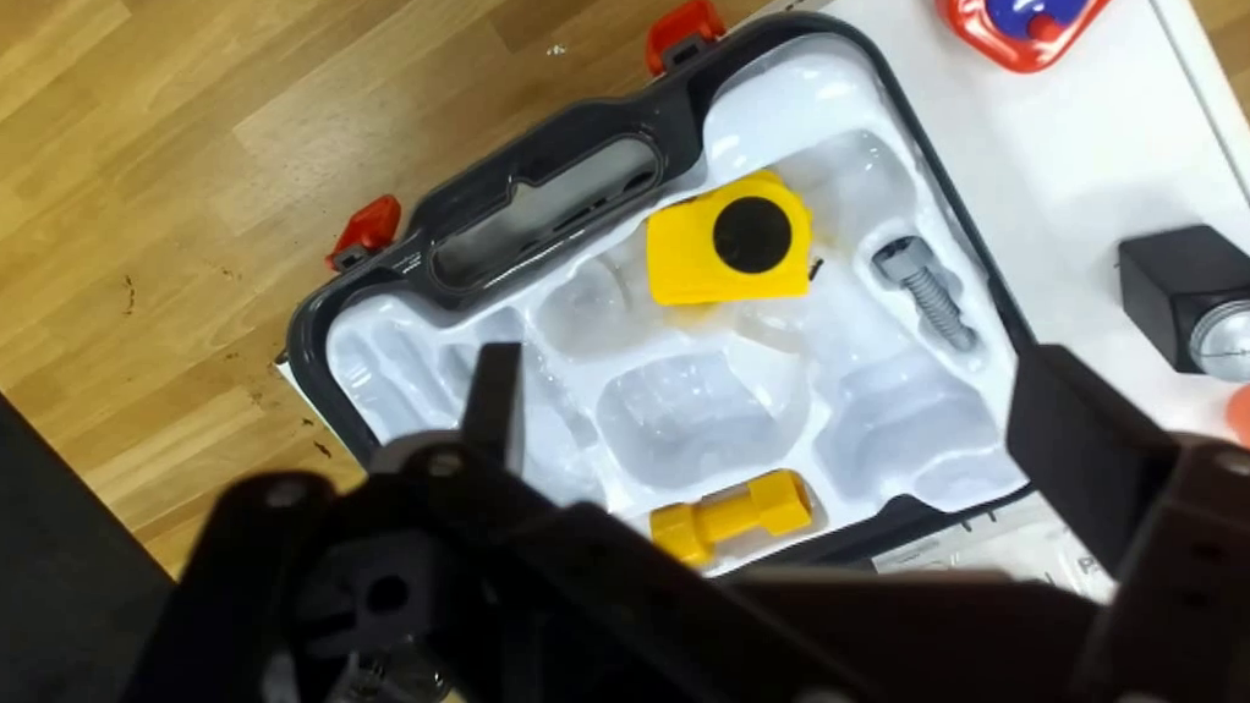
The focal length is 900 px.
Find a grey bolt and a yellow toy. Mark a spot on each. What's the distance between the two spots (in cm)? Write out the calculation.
Grey bolt: at (905, 258), depth ≈ 32.9 cm
Yellow toy: at (732, 236), depth ≈ 34.8 cm
Gap across the image ≈ 6.1 cm
Depth gap = 34.8 - 32.9 = 1.9 cm
Total distance = √(gap across the image² + depth gap²) = √(6.1² + 1.9²) = 6.4 cm
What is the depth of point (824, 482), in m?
0.37
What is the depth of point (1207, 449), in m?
0.12
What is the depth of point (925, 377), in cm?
39.1
